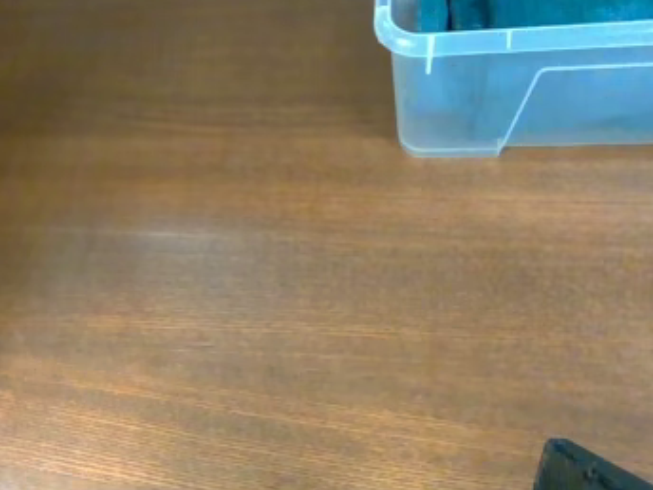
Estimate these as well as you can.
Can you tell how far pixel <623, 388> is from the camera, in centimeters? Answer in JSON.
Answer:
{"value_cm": 39.8}
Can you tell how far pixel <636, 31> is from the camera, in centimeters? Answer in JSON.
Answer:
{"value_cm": 34.7}
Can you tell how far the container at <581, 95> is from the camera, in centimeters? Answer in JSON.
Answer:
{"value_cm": 40.0}
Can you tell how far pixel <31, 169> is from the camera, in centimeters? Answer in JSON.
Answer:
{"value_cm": 51.6}
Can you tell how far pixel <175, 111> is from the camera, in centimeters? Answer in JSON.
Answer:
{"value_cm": 53.1}
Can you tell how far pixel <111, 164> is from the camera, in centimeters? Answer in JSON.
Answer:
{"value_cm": 51.0}
